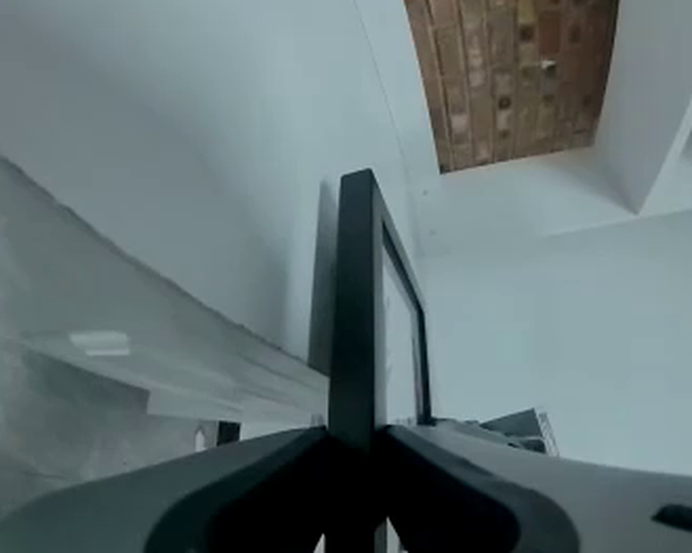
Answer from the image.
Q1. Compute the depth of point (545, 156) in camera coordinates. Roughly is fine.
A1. The depth is 0.71 meters.

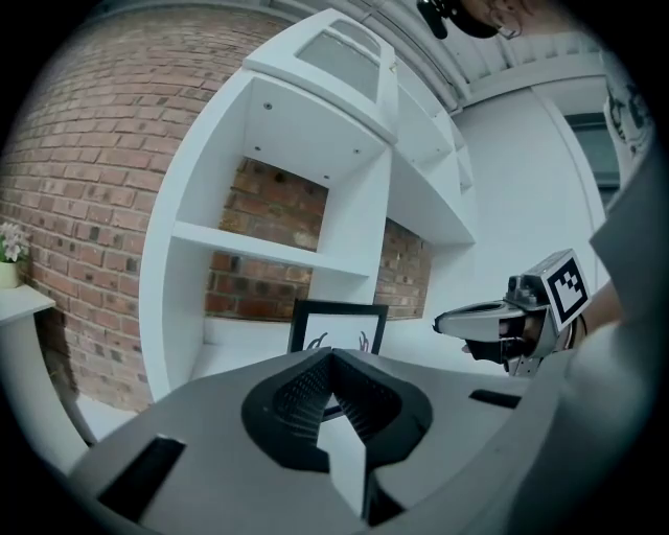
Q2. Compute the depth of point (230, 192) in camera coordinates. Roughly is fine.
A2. The depth is 0.38 meters.

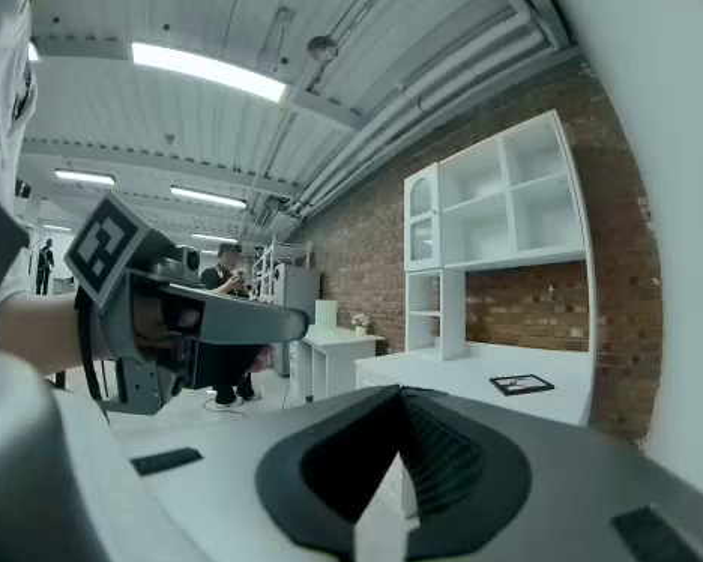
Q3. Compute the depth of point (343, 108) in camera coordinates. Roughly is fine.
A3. The depth is 1.90 meters.

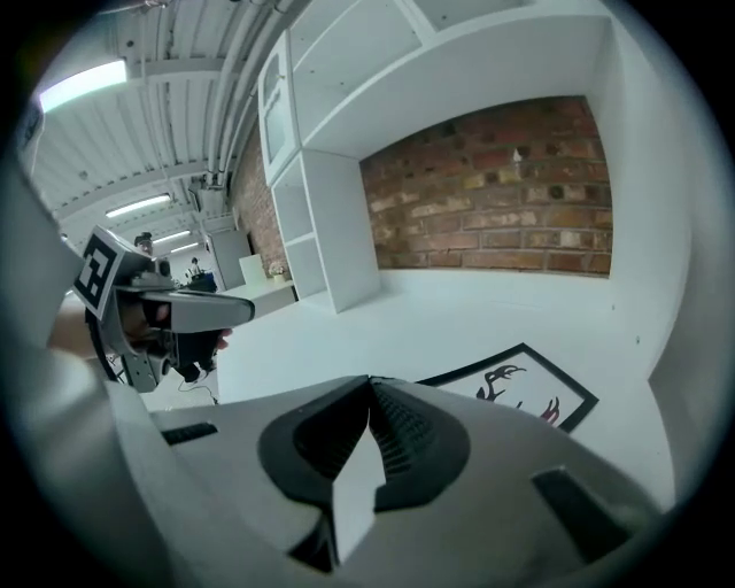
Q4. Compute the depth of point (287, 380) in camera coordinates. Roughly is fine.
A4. The depth is 0.28 meters.

